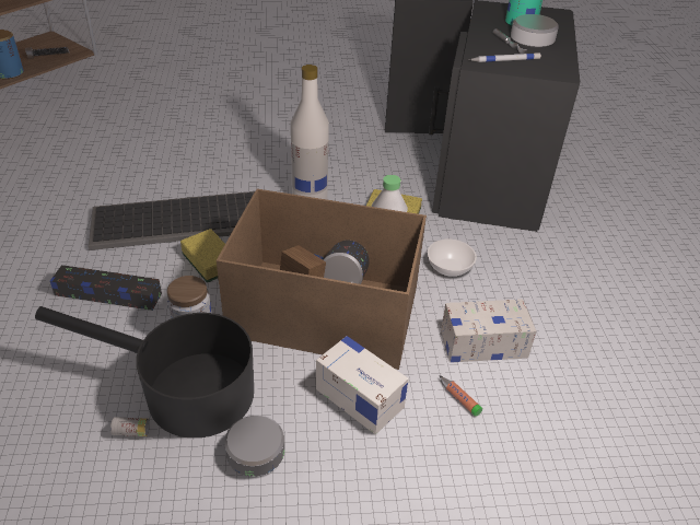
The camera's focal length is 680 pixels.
the box @ <487, 330> range from camera (metres) ... 1.10
the keyboard @ <164, 220> or the can @ <255, 445> nearer camera ... can
camera-to-pen @ <506, 57> distance (metres) ... 1.25
the pen @ <506, 57> to the can @ <255, 445> dist (metres) ... 0.81
distance from camera to the spot at <626, 483> (metres) ... 0.98
farther from viewpoint the spot at <177, 417> vs the spot at <468, 365> ... spot at <468, 365>
the spot at <261, 222> camera distance (metres) ... 1.24
